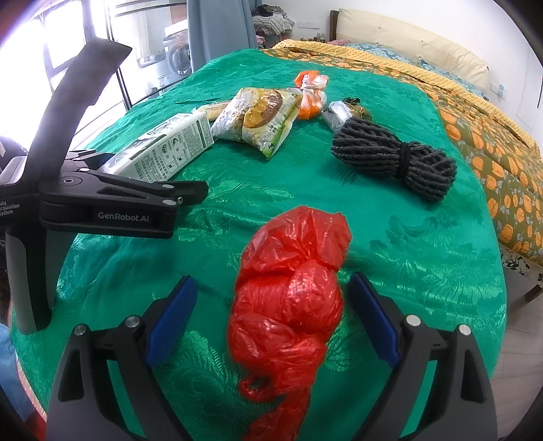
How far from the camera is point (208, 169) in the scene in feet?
0.583

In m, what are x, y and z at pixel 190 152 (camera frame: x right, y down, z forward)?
(-0.077, -0.068, 0.179)

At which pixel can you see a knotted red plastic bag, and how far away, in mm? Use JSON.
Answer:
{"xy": [291, 299], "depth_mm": 72}

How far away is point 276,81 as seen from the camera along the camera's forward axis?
0.373m

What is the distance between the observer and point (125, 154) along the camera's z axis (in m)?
0.138

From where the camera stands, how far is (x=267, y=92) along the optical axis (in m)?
0.173

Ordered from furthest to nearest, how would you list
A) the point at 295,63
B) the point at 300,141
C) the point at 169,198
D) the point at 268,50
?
the point at 268,50 → the point at 295,63 → the point at 300,141 → the point at 169,198

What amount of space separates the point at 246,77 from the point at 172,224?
465 millimetres

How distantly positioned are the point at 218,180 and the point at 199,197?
27 millimetres

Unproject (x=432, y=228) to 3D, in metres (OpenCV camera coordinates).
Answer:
(0.126, 0.004, 0.128)

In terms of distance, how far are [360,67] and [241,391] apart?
0.861m

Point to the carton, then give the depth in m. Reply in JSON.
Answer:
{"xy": [170, 145], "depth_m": 0.156}

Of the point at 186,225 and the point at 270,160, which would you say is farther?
the point at 270,160

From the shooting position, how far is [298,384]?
0.191 feet

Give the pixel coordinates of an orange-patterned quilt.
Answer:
(502, 170)

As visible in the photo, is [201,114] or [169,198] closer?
[169,198]

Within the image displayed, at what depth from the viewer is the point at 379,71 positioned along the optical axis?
537 mm

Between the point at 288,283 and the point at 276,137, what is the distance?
14.2 centimetres

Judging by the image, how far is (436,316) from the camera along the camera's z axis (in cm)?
8.7

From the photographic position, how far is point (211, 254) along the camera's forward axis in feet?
0.400
